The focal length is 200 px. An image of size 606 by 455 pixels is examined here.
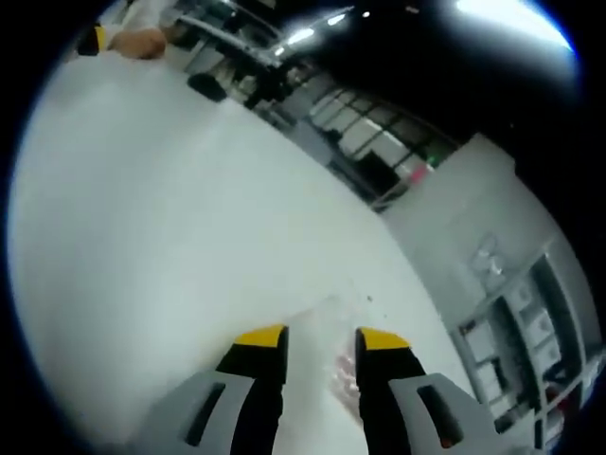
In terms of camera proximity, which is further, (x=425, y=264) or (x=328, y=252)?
(x=425, y=264)

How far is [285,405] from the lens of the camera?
0.276 feet

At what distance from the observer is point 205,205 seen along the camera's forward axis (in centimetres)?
14.3

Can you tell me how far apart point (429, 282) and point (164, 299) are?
314.0 cm

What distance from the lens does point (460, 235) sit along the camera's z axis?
8.235ft

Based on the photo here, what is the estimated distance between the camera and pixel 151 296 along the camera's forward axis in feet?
0.235

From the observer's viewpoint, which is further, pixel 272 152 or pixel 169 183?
pixel 272 152

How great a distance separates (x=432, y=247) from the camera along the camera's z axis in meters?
2.747

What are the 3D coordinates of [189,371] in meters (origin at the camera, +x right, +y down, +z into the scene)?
(-0.059, 0.063, 0.063)

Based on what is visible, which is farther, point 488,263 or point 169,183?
point 488,263

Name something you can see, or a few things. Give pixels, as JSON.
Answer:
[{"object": "white table", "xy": [142, 209]}, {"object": "clear resealable bag", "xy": [325, 313]}]

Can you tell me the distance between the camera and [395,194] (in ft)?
10.449

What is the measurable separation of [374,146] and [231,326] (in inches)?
172.21

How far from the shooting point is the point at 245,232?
0.162 m

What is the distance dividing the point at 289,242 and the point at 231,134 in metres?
0.206

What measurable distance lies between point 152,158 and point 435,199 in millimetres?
3441

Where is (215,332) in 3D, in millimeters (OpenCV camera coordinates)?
(-54, 52, 89)

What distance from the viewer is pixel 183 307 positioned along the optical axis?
0.083 metres
